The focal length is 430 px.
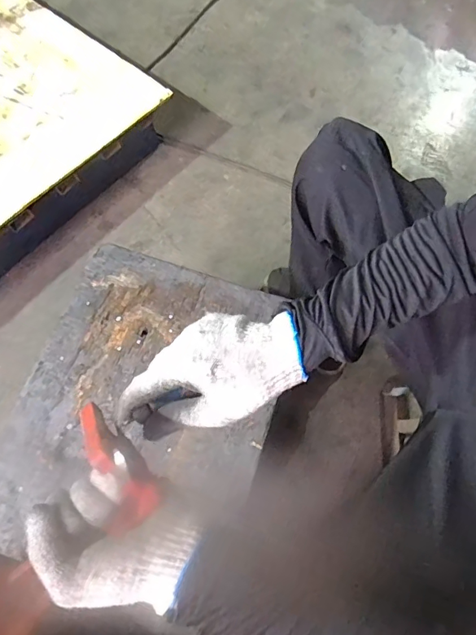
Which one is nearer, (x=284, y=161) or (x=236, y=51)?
(x=284, y=161)

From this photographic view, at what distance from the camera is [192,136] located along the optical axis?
1.14m

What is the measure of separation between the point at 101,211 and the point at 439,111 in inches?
36.34

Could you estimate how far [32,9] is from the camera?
1148 millimetres

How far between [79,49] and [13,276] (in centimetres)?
55.8

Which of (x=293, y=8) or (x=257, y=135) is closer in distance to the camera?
(x=257, y=135)

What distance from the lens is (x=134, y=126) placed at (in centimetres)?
104.2

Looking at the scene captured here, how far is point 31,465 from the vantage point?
612mm

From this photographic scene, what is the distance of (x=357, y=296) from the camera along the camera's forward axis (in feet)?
1.21

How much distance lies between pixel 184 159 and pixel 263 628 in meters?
1.02

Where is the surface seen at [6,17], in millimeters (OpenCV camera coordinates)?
(-579, -771, 1146)

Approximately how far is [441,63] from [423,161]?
34.4 centimetres

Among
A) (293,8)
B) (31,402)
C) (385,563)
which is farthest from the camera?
(293,8)

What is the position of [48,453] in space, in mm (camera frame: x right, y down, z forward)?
(-239, 172, 614)

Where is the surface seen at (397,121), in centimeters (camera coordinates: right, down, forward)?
(44.2, -54.0, 111.4)

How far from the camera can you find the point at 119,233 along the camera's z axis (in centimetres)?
107.3

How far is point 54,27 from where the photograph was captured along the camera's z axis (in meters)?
1.10

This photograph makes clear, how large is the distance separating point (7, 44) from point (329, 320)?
3.897ft

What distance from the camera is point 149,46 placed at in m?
1.30

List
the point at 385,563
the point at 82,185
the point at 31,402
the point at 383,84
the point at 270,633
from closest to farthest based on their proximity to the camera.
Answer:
the point at 270,633 → the point at 385,563 → the point at 31,402 → the point at 82,185 → the point at 383,84

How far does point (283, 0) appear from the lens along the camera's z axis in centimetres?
127.9

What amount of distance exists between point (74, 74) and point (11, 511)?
91.6cm

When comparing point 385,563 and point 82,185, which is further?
point 82,185
